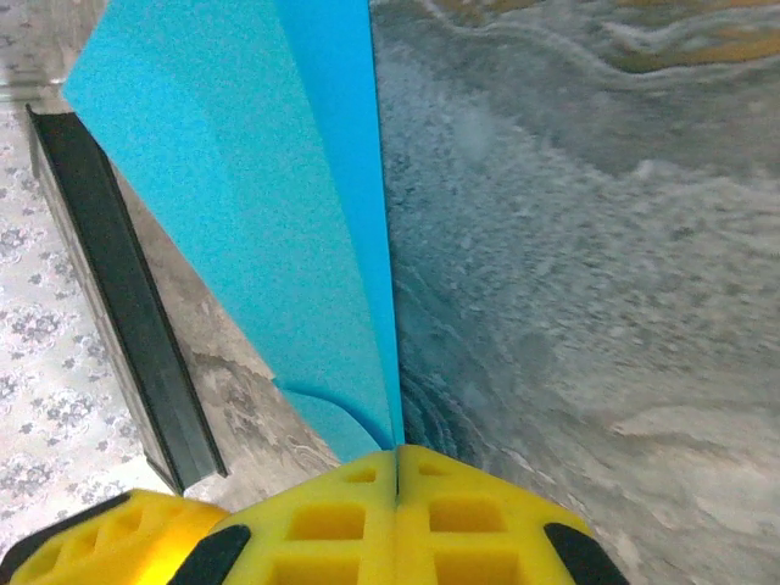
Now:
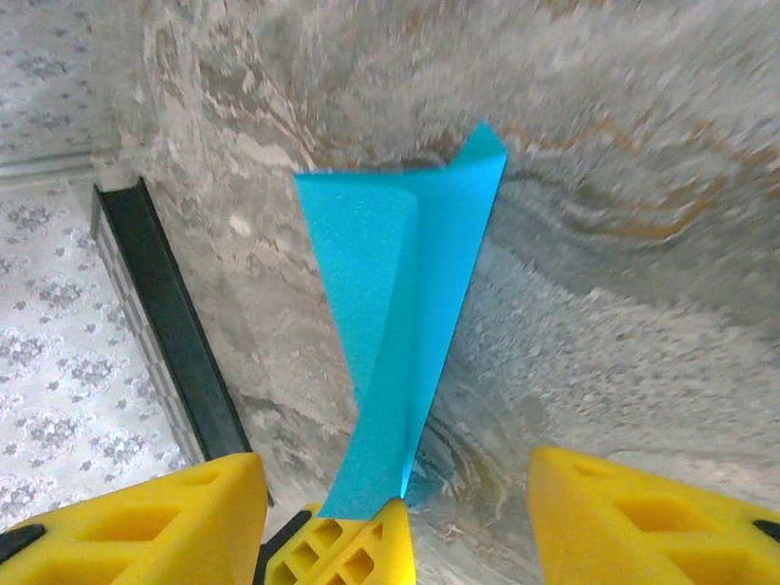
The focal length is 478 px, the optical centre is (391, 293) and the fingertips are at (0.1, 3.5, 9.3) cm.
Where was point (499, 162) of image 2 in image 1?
out of view
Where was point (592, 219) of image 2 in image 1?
[655, 43]
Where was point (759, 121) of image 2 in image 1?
out of view
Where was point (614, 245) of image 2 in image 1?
[690, 81]
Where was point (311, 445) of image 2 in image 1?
[263, 408]
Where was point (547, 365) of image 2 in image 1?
[560, 286]
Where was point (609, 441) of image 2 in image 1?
[642, 393]
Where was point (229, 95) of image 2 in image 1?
out of view
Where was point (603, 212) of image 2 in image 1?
[675, 27]
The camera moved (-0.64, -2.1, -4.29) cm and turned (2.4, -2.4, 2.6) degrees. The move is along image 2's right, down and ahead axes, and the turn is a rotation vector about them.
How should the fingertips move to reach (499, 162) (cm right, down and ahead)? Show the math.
Same point in image 1: out of view, so can't triangulate
Estimated depth ≈ 13.5 cm
Right of the camera = (x - centre x) × depth / focal length = (499 - 391) × 13.5 / 478 = 3.1 cm
Down from the camera = (y - centre y) × depth / focal length = (162 - 293) × 13.5 / 478 = -3.7 cm
Offset = (right, down, depth) - fingertips = (3.1, -3.7, 13.5) - (0.1, 3.5, 9.3) = (3.0, -7.2, 4.2) cm
Is that point where the fingertips would close? no
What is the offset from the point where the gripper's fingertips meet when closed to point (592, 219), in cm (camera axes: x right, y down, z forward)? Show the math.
Same point in image 1: (655, 43)
Lens distortion: small
With the camera's turn undone = (655, 43) rotated by (-2.4, 2.4, -2.6) degrees = (664, 50)
Shift in y = 50 - 219 = -169 px
Pixels from centre = 50 - 293 = -243 px
Depth = (focal length × move down - pixels from centre × move ahead) / shift = (478 × (-2.1) - (-243) × (-4.29)) / (-169) = (-1003.8 - 1042.47) / (-169) = -2046.27 / (-169) = 12.1 cm
Right of the camera = (x - centre x) × depth / focal length = (592 - 391) × 12.1 / 478 = 5.1 cm
Down from the camera = (y - centre y) × depth / focal length = (219 - 293) × 12.1 / 478 = -1.9 cm
Offset = (right, down, depth) - fingertips = (5.1, -1.9, 12.1) - (0.1, 3.5, 9.3) = (5.0, -5.4, 2.8) cm
Is that point where the fingertips would close? no
